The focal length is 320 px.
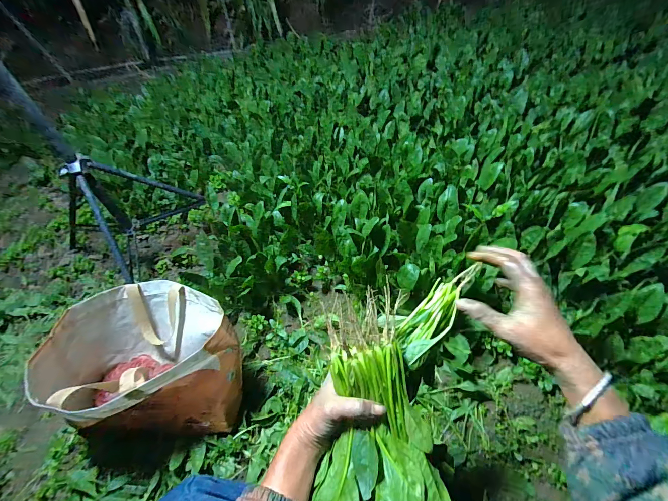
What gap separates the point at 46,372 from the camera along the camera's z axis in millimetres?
644

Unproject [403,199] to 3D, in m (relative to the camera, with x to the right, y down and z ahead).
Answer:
(0.183, -0.133, 0.850)

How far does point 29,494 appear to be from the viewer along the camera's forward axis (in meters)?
0.648

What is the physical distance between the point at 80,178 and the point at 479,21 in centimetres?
212.5

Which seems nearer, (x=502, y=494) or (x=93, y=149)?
(x=502, y=494)

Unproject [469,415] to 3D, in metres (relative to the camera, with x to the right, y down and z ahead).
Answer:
(0.298, 0.365, 0.716)

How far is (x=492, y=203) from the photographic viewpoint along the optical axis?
80.4 centimetres

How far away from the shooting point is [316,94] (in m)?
1.369

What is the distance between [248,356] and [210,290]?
0.635 ft

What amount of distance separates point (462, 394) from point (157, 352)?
715mm

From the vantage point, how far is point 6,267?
41.93 inches

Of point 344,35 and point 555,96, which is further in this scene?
point 344,35

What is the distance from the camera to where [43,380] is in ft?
2.108

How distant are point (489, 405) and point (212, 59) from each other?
208.2 cm

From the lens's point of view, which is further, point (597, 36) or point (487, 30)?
point (487, 30)

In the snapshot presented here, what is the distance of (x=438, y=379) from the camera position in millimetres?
745

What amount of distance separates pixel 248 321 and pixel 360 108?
94.8cm

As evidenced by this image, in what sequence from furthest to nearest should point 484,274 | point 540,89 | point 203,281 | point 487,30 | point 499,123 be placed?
point 487,30 → point 540,89 → point 499,123 → point 203,281 → point 484,274

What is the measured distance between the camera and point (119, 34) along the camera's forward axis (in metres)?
2.030

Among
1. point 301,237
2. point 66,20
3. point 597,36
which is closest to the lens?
point 301,237

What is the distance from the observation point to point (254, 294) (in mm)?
895

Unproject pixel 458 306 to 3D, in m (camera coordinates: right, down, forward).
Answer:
(0.142, 0.063, 0.367)

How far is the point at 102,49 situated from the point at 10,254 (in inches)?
65.66
